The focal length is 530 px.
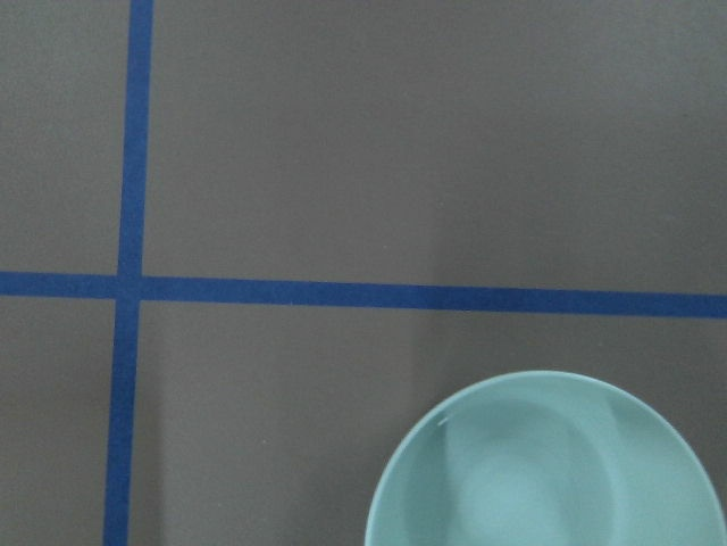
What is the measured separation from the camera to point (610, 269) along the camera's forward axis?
0.220 m

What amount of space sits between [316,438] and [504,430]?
76 millimetres

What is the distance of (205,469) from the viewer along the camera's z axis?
21.3cm

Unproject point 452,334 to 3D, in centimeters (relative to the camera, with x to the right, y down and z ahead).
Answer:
(3.7, 2.4, 21.8)

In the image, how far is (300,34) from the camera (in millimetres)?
224

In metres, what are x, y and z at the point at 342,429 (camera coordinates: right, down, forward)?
(-0.009, 0.062, 0.215)

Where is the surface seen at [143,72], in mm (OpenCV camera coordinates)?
(-93, -86, 222)

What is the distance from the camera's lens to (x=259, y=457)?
214 mm

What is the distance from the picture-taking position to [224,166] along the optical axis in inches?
8.68

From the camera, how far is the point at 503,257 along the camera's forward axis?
22.0 centimetres

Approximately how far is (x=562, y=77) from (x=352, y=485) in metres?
0.191

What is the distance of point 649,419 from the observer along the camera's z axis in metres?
0.184

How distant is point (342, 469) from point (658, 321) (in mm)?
144

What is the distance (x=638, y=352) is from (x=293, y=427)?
14.6 centimetres

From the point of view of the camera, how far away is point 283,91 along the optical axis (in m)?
0.223

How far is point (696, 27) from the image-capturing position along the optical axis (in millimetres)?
227

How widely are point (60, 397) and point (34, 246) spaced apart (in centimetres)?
6.3

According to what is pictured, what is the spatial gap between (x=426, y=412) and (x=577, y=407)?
59 mm
